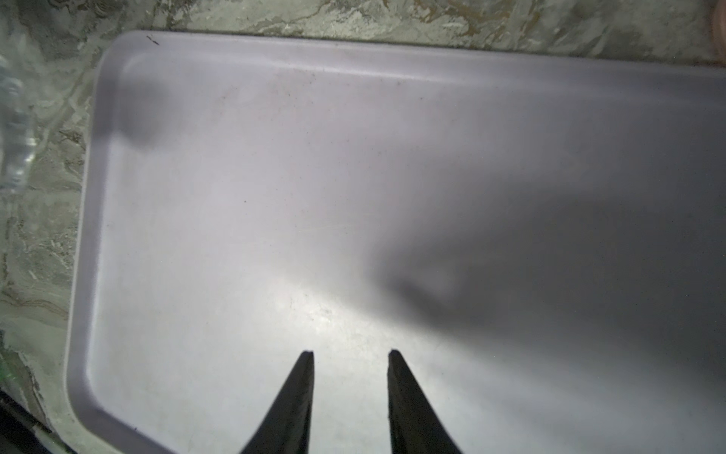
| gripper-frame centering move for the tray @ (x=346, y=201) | left: 0.2 in, up: 1.3 in |
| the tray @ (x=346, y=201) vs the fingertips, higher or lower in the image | higher |
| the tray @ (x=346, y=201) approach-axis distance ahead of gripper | 2.8 in |
